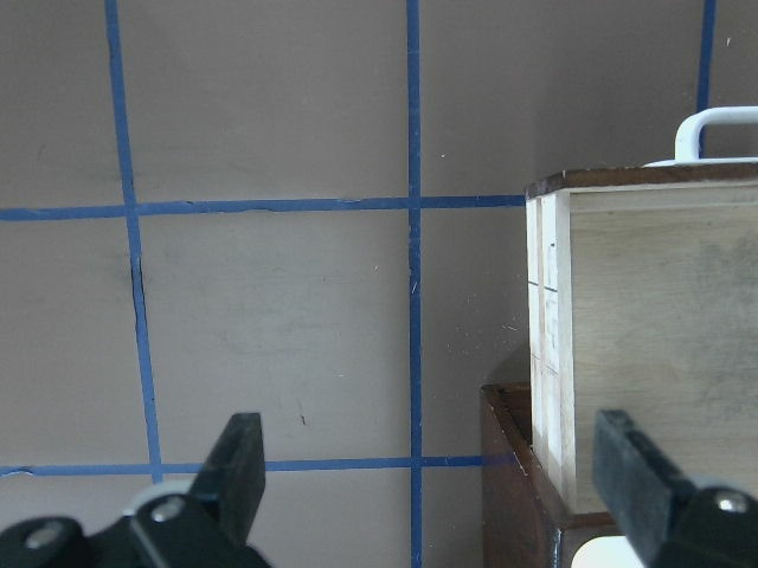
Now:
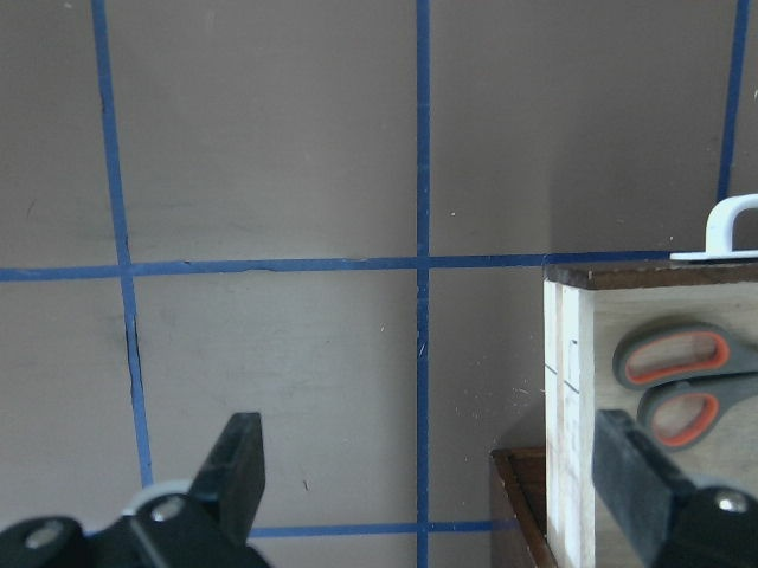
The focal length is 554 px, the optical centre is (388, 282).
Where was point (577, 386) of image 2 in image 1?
[555, 285]
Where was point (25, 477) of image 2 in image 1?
[33, 414]
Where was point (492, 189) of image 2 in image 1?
[479, 131]
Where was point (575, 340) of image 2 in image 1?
[552, 243]
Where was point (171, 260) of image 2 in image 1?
[174, 201]
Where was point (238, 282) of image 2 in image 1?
[239, 221]
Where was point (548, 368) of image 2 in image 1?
[531, 283]
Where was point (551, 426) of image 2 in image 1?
[534, 338]
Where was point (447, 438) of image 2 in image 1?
[438, 374]
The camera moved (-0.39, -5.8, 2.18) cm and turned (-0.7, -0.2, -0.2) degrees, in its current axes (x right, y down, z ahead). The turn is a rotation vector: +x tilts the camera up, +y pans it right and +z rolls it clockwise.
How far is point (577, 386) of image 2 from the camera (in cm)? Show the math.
Match in image 1: (555, 285)
Lens distortion: small
With the camera's turn undone = (555, 285) rotated by (0.7, 0.2, 0.2) degrees = (557, 279)
Disparity in y = 279 − 386 = -107 px
Pixels from centre = 279 − 282 = -3 px
Depth = (focal length × move down − pixels from centre × move ahead) ÷ disparity = (554 × (-5.8) − (-3) × 2.18) ÷ (-107) = (-3213.2 − (-6.54)) ÷ (-107) = -3206.66 ÷ (-107) = 30.0 cm
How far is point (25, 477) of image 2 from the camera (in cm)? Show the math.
Match in image 1: (33, 414)
Lens distortion: small
With the camera's turn undone = (33, 414) rotated by (0.7, 0.2, 0.2) degrees = (36, 405)
Disparity in y = 405 − 477 = -72 px
Pixels from centre = 405 − 282 = 123 px
Depth = (focal length × move down − pixels from centre × move ahead) ÷ disparity = (554 × (-5.8) − 123 × 2.18) ÷ (-72) = (-3213.2 − 268.14) ÷ (-72) = -3481.34 ÷ (-72) = 48.4 cm
